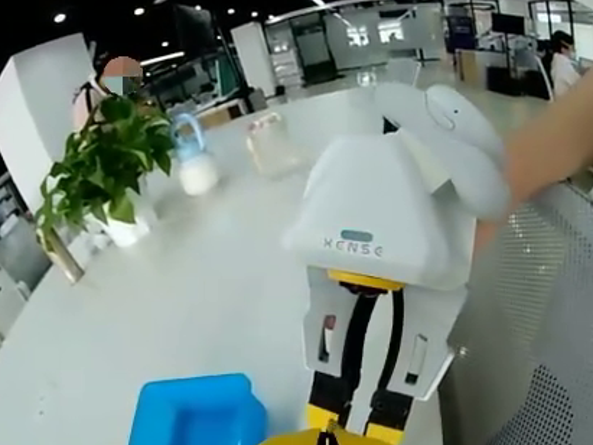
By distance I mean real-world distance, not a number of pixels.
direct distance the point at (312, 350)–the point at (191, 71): 5864 millimeters
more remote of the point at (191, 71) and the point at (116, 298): the point at (191, 71)
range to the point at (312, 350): 159 millimeters
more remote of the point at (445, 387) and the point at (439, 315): the point at (445, 387)
